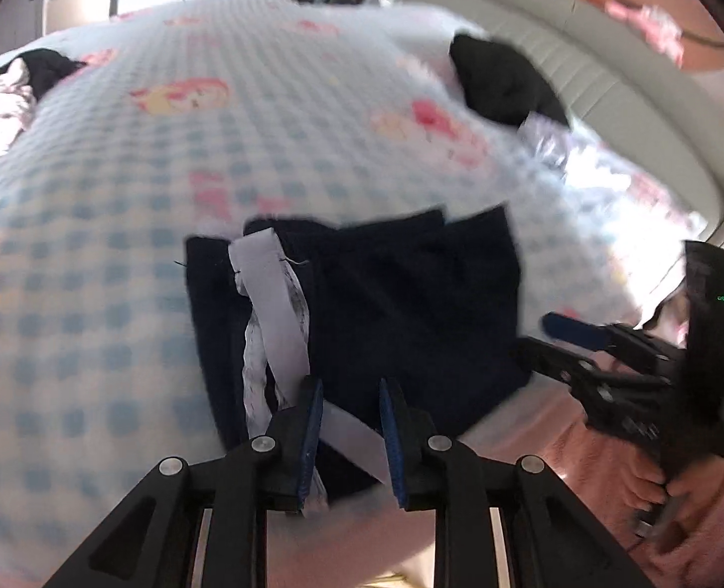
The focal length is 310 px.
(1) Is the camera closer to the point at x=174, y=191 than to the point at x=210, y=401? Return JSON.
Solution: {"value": false}
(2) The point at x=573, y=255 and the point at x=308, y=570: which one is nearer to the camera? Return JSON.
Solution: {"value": "point at x=308, y=570"}
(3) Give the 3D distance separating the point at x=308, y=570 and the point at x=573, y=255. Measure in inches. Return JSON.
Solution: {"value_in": 14.3}
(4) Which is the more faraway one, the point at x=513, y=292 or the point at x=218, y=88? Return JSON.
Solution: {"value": "point at x=218, y=88"}
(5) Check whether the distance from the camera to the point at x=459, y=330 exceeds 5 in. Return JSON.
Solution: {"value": true}
